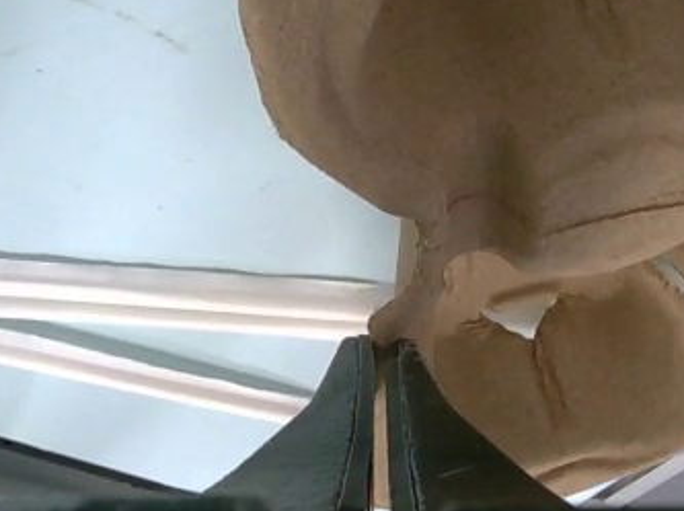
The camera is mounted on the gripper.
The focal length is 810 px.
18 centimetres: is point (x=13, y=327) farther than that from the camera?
Yes.
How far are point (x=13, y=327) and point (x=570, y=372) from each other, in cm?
Close to 16.7 centimetres.
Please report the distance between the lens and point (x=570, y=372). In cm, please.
It's roughly 17.6 centimetres from the lens.
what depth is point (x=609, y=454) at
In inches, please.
Roughly 6.8 inches from the viewpoint.
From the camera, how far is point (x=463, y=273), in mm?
Depth: 151 millimetres.
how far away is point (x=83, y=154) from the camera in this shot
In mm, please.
About 204 millimetres from the camera.
